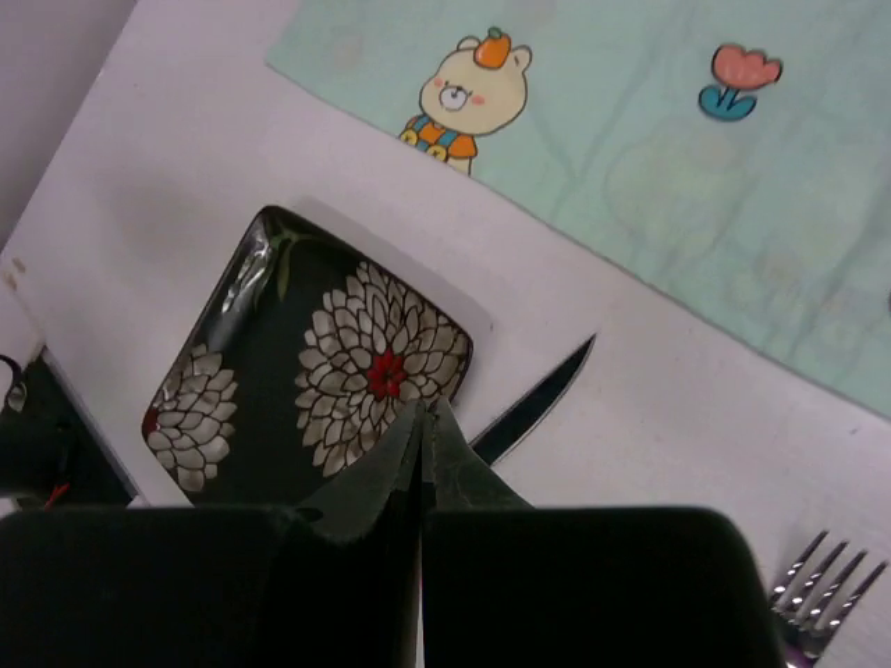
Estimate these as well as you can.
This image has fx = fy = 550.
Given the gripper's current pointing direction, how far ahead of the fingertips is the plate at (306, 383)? Roughly 0.118 meters ahead of the tips.
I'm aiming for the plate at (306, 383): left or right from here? The plate at (306, 383)? left.
